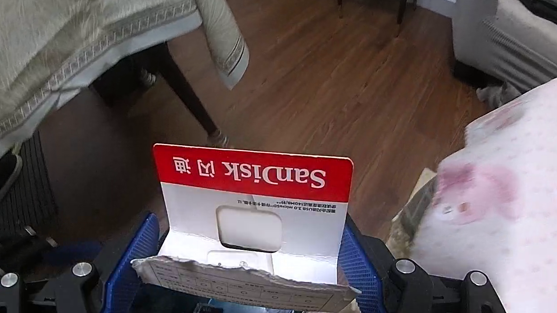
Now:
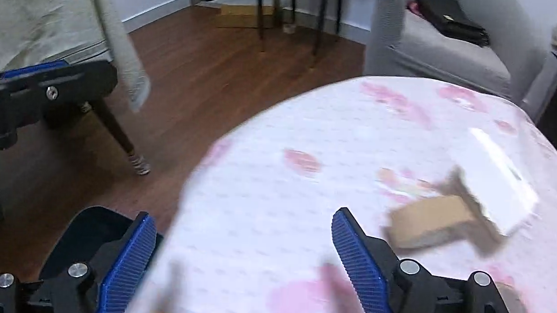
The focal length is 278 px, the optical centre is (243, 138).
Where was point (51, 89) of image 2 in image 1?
moved
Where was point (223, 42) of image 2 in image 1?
[295, 8]
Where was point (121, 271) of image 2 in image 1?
on the gripper
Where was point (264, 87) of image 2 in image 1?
[351, 57]
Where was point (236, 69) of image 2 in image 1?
[316, 36]
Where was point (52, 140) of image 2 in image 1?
[111, 120]
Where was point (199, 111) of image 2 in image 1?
[283, 83]
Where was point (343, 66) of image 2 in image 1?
[427, 37]
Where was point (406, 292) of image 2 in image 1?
on the gripper
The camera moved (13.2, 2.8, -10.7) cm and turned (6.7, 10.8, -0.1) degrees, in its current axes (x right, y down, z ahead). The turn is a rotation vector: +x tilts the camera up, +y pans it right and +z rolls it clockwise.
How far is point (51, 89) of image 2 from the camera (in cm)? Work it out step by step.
Match in image 1: it moved, so can't triangulate
Depth by eye ≈ 9.2 cm
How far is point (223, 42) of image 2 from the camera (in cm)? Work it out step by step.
Match in image 1: (295, 8)
Lens distortion: too large to triangulate
Depth by eye ≈ 155.5 cm
